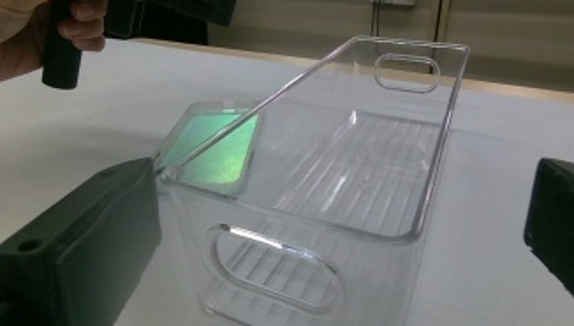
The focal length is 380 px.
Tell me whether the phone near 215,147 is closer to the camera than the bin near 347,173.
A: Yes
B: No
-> A: Yes
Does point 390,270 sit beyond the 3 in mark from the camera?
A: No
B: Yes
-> B: Yes
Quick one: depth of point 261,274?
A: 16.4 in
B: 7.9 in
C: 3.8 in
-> B: 7.9 in
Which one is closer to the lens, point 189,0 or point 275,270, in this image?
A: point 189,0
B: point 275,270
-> B: point 275,270
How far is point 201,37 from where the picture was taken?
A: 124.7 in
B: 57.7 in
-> B: 57.7 in
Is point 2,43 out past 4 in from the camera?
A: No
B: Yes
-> B: Yes
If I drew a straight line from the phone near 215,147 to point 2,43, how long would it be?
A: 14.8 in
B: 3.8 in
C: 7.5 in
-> C: 7.5 in
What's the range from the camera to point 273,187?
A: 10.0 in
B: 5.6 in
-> A: 10.0 in
